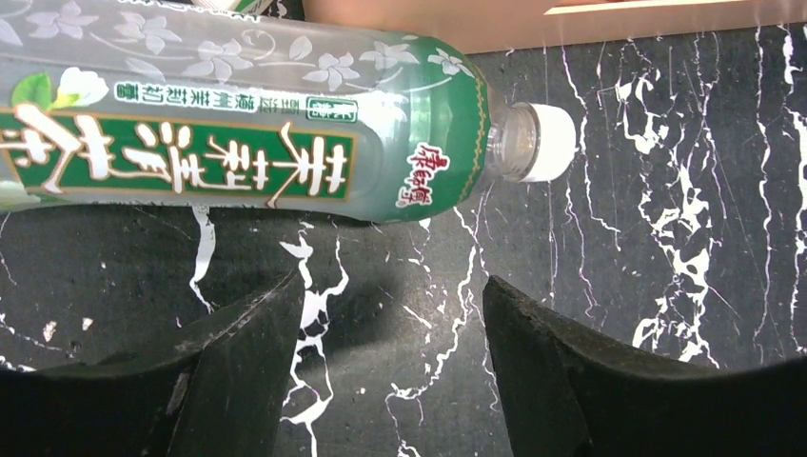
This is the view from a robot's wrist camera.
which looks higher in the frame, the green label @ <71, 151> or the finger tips the green label @ <71, 151>
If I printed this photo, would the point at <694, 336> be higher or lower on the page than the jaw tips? lower
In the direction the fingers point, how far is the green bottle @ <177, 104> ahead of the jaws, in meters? approx. 0.007 meters
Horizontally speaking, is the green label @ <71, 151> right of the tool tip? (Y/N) N
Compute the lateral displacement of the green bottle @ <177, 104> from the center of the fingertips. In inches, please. left by 2.0 inches
